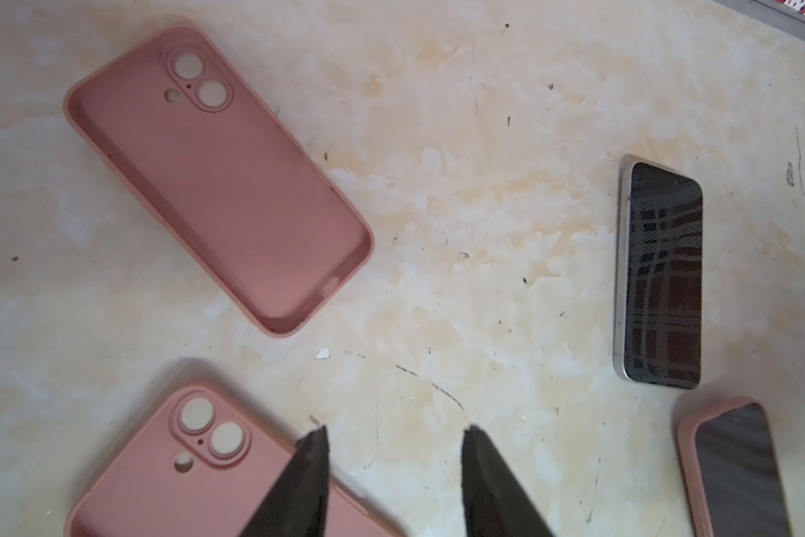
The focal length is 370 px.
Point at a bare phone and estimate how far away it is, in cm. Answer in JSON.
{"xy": [663, 275], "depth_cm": 26.4}
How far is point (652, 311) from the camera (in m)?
0.257
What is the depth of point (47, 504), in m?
0.154
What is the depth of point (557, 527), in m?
0.221
